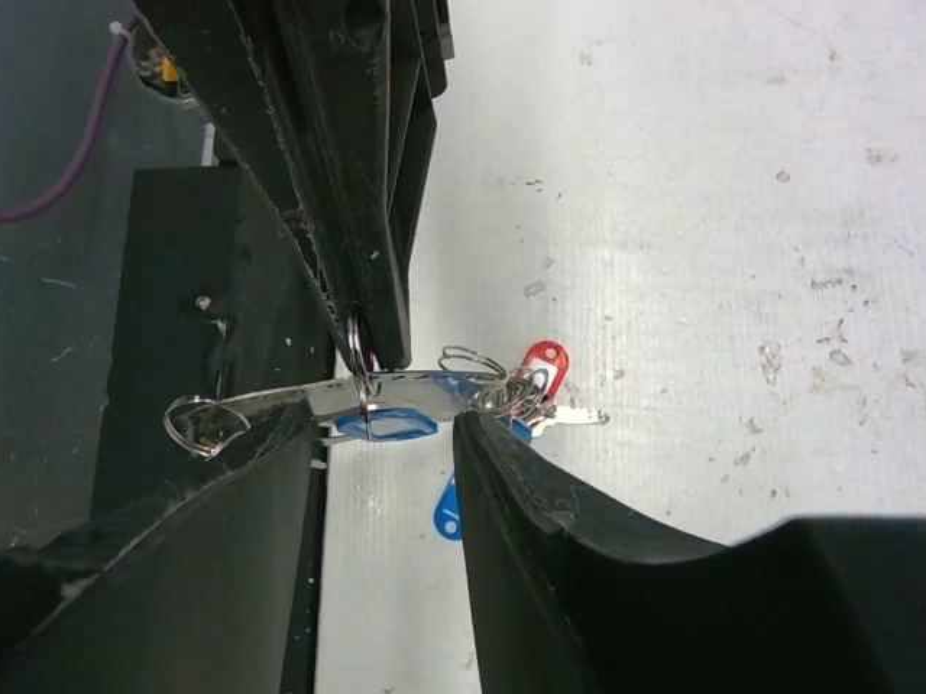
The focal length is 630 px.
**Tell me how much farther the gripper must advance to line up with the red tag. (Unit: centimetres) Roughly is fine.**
13

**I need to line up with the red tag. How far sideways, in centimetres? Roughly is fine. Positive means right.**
9

